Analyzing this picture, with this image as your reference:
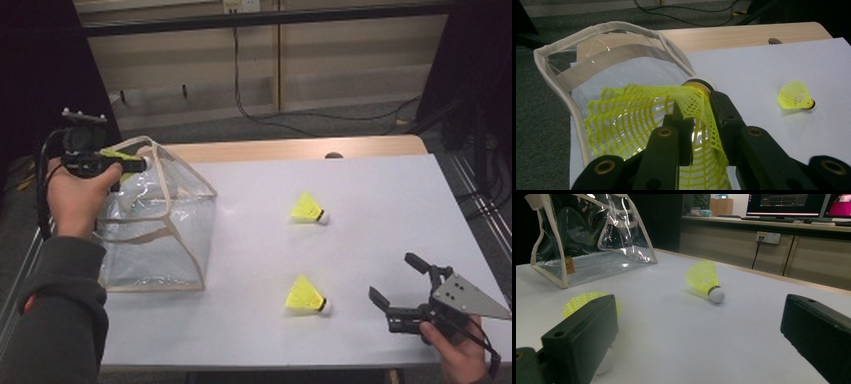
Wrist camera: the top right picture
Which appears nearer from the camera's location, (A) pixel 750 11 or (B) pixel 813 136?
(B) pixel 813 136

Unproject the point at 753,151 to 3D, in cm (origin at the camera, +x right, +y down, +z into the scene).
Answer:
(2.5, 2.0, 6.1)

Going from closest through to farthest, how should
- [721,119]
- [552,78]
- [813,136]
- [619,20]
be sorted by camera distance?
[721,119] < [552,78] < [813,136] < [619,20]

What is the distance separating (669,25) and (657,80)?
118.5 cm

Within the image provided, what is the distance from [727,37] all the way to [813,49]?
0.869 feet

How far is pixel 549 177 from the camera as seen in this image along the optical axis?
0.831m

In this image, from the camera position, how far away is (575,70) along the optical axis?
0.223m

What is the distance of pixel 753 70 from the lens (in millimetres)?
430

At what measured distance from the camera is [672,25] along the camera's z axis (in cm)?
142.1

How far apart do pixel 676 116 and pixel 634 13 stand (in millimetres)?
1534

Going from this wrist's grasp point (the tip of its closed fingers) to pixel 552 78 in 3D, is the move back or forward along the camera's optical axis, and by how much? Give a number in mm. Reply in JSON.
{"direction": "forward", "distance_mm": 72}

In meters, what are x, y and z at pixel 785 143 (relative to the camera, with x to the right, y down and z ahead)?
(0.208, 0.098, 0.351)

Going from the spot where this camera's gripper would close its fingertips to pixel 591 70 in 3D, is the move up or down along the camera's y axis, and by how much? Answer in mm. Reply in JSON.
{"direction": "up", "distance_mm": 41}

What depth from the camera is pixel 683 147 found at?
81 mm

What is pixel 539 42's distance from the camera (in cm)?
114.0

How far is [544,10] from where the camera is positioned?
126.5 cm

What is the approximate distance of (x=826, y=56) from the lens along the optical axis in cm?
50.5

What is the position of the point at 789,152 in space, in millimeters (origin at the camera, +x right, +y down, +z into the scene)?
(212, 115, 342)

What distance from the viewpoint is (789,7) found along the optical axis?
4.353ft

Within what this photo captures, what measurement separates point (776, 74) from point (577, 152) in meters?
0.464

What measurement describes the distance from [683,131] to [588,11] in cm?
161.4

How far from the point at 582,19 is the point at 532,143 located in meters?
0.918

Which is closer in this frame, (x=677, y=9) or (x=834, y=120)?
(x=834, y=120)

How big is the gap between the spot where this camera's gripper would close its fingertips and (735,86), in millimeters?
304

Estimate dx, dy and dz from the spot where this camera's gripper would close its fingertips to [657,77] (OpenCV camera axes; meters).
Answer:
(-0.065, -0.045, 0.253)

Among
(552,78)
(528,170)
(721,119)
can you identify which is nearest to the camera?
(721,119)

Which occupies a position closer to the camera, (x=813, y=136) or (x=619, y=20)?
(x=813, y=136)
